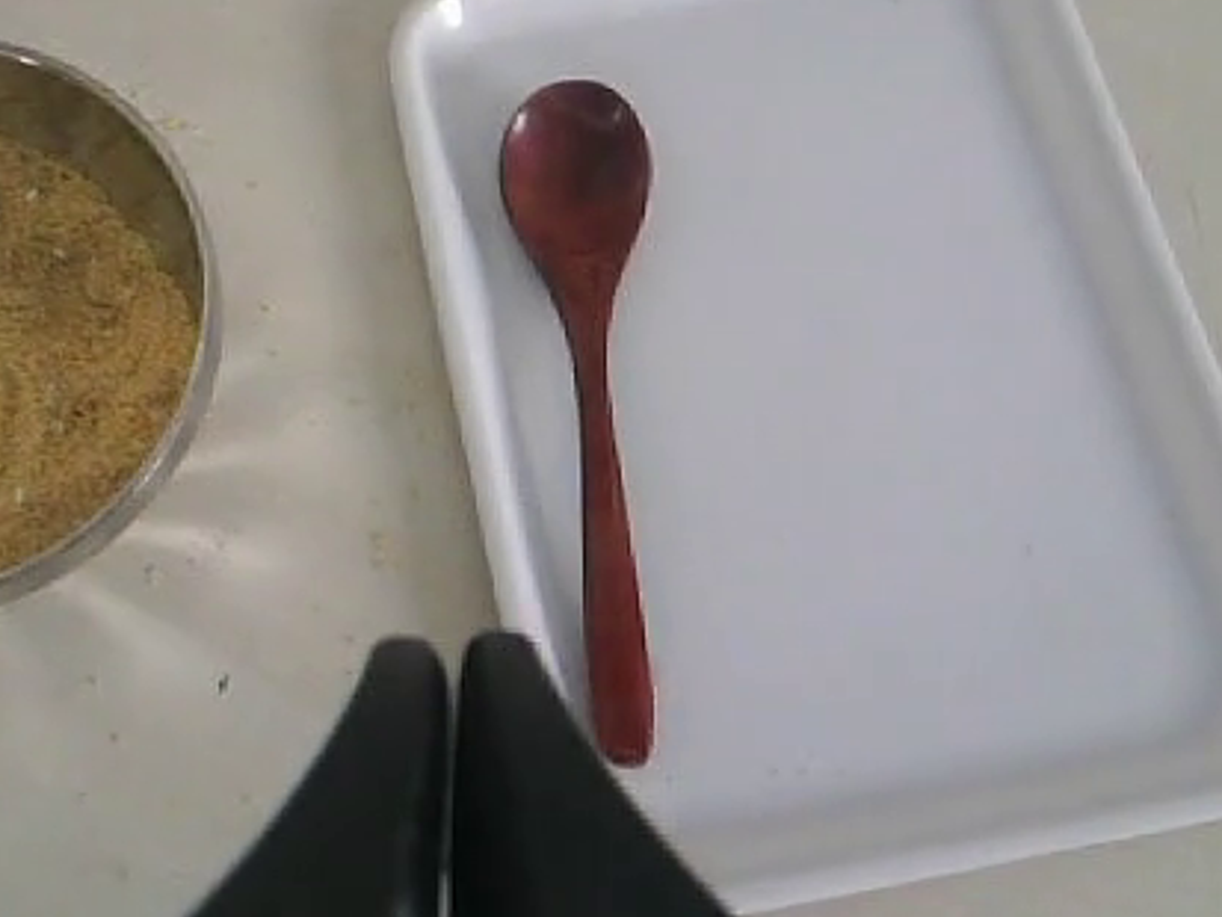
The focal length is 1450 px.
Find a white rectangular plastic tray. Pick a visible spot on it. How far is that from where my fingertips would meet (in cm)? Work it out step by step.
Where the fingertips would meet: at (457, 739), depth ≈ 12.0 cm
White rectangular plastic tray: at (980, 607), depth ≈ 36.7 cm
Forward = object depth − fingertip depth = 36.7 − 12.0 = 24.7 cm
Right of the fingertips ≈ 13.0 cm
Down from the fingertips ≈ 3.2 cm
Straight-line distance = √(forward² + right² + down²) = √(24.7² + 13.0² + 3.2²) = 28.1 cm
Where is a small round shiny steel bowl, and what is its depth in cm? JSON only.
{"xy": [13, 90], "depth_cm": 35.2}
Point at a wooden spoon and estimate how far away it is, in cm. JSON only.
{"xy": [578, 170], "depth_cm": 39.5}
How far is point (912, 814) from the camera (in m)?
0.349
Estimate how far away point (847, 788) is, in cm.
35.2
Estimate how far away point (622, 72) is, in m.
0.420
